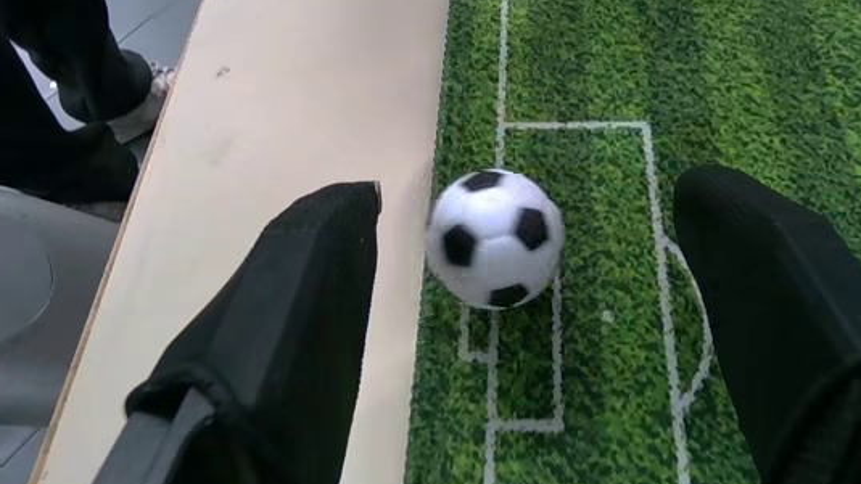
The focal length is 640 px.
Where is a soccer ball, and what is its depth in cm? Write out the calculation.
Location: (493, 227)
Opposite edges: (477, 305), (511, 173)
Apparent size = √((511 - 477)² + (305 - 173)²) = 136 px
Physical size ≈ 2.3 cm
Depth = focal length × physical size / apparent size = 640 × 2.3 / 136 = 10.8 cm
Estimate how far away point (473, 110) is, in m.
0.139
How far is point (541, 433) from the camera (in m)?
0.104
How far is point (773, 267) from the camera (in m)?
0.070
